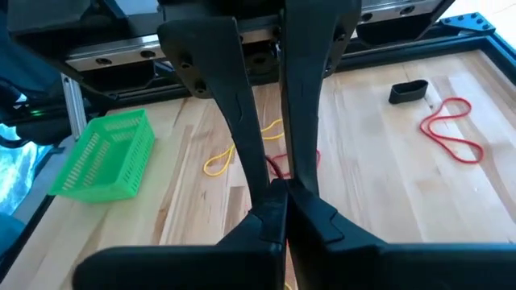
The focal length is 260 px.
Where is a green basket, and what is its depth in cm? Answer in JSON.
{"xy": [105, 156], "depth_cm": 46.4}
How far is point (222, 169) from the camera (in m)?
0.392
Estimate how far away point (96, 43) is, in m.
0.113
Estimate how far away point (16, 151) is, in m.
1.803
